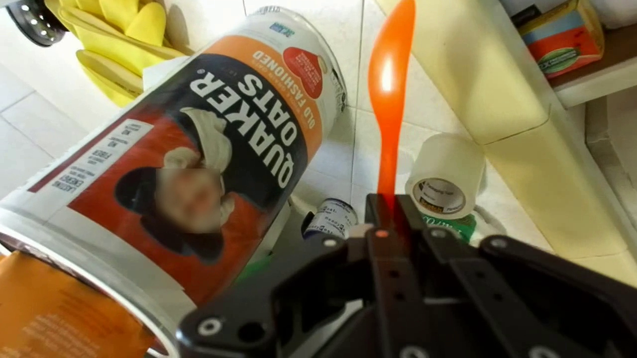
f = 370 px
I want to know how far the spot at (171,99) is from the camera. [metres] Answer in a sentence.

The distance from the camera to the spot at (171,99) is 0.213 metres.

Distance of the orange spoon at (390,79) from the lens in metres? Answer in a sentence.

Relative to the camera, the orange spoon at (390,79) sits at a depth of 0.142 metres.

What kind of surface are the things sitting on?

A white tiled surface

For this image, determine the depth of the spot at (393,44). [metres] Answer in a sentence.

Along the camera's viewing axis, the spot at (393,44) is 0.136 metres out.

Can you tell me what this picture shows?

A black gripper holds an orange spoon over a white tiled surface with a large Quaker Oats canister, a roll of tape and other household items around it.

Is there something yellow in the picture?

Yes, there is.

